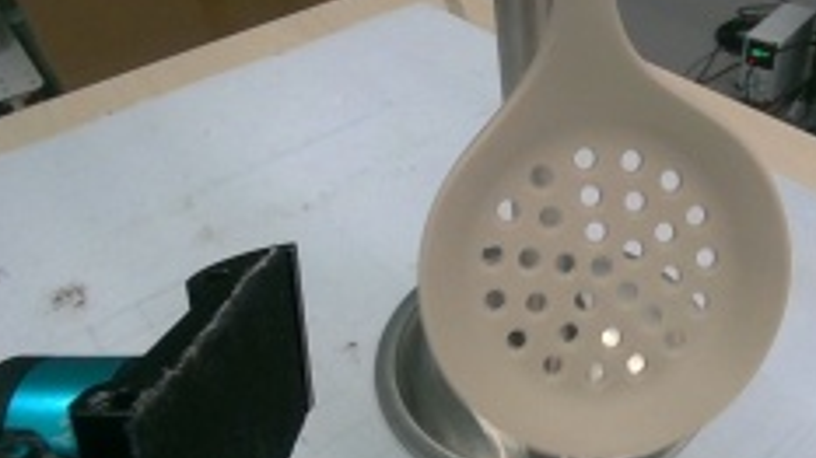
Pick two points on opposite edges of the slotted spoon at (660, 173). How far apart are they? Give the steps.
Actual size: about 7.5 cm
Edge pixels: (494, 119), (784, 213)
Size in the image = sqrt((784 - 494)^2 + (213 - 119)^2) = 305 px
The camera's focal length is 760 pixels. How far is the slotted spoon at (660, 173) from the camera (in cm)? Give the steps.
Distance from the camera = focal length * actual size / size in the image = 760 * 7.5 / 305 = 18.7 cm
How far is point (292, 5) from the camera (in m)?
2.062
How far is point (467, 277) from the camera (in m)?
0.192
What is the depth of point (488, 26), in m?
0.631
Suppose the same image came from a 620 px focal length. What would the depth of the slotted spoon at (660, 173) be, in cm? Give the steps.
Distance from the camera = focal length * actual size / size in the image = 620 * 7.5 / 305 = 15.2 cm
